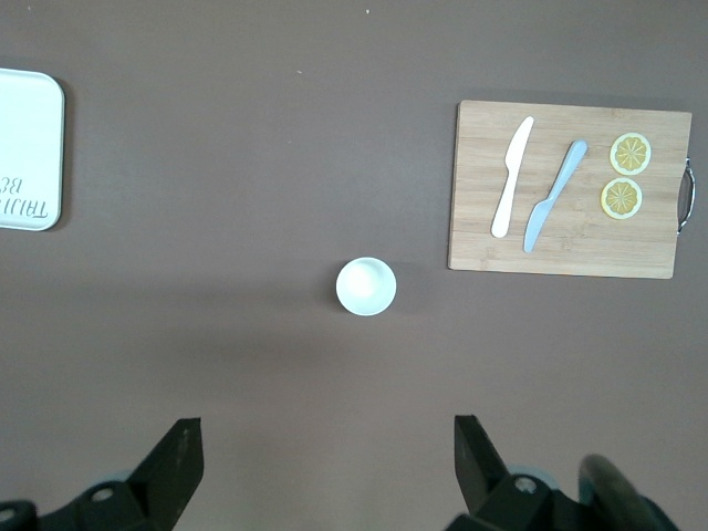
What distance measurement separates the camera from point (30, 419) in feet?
2.130

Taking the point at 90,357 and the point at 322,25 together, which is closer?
the point at 322,25

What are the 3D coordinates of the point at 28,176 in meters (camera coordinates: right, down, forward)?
(-0.474, -0.131, 0.612)

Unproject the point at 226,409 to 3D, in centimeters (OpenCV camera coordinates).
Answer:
(-19.9, 21.8, 65.0)

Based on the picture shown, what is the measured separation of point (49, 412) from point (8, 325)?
0.144 meters

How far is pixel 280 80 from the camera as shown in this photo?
607 millimetres

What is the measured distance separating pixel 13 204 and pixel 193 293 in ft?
0.940

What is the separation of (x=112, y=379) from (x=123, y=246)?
0.205 meters

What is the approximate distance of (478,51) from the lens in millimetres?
606

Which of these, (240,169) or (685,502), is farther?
(685,502)

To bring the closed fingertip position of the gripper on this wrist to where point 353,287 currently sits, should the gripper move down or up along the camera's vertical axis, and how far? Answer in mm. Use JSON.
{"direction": "up", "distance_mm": 31}

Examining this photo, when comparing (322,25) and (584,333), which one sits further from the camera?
(584,333)

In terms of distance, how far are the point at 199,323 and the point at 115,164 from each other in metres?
0.261

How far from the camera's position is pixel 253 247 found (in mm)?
629

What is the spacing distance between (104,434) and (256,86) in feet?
1.874

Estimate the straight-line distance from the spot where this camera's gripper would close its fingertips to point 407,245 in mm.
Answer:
484

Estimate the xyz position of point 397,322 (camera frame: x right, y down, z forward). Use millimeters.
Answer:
(61, 83, 641)

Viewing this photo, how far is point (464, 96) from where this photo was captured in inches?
24.08

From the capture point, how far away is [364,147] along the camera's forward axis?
617 millimetres

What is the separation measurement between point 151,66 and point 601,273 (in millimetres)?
716

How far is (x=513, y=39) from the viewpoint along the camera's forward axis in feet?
1.984

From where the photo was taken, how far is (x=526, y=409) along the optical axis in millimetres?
654

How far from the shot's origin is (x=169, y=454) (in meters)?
0.124

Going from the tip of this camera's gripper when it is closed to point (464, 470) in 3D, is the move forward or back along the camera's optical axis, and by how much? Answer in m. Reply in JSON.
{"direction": "back", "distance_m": 0.028}

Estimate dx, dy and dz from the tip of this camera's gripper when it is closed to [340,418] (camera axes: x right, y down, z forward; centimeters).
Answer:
(-1.4, 17.2, 49.0)
